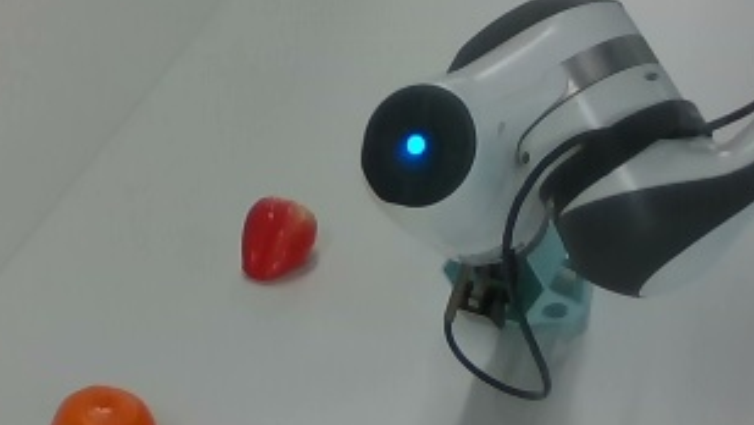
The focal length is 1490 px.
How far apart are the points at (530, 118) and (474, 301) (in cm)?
24.4
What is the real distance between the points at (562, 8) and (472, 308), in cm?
27.6
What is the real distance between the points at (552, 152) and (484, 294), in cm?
22.9
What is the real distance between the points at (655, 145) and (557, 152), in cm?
5.3
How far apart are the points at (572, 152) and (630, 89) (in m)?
0.046
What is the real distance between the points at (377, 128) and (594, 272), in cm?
14.6
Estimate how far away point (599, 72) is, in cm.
81.6
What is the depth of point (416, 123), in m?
0.815
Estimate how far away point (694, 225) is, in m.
0.791
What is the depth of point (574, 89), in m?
0.817
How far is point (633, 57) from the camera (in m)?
0.822
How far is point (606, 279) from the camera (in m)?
0.828
